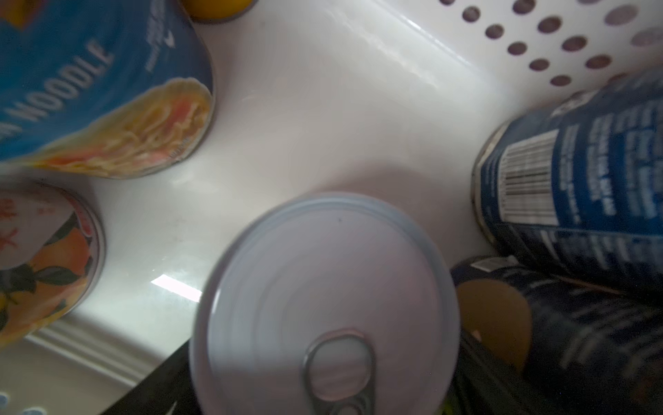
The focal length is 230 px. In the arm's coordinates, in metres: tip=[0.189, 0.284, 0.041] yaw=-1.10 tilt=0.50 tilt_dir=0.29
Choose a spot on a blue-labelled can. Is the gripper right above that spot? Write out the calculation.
Blue-labelled can: at (107, 80)
Going straight down, the gripper lands at: (323, 304)
Offset right in the picture ≈ -0.060 m
Offset up in the picture ≈ 0.078 m
Picture right, in the arm's axes = (cos(yaw), sin(yaw)) = (cos(-1.10), sin(-1.10)) = (0.454, -0.891)
Picture up, in the arm's axes = (-sin(yaw), cos(yaw)) = (0.891, 0.454)
Move = offset right × picture right + offset up × picture up = -0.060 × (0.454, -0.891) + 0.078 × (0.891, 0.454) = (0.042, 0.089) m
Target = tip + move = (0.189, 0.284) + (0.042, 0.089) = (0.231, 0.373) m
Distance to move = √(0.042² + 0.089²) = 0.098 m
Lined up (within 0.02 m)? 0.098 ≥ 0.02, so no
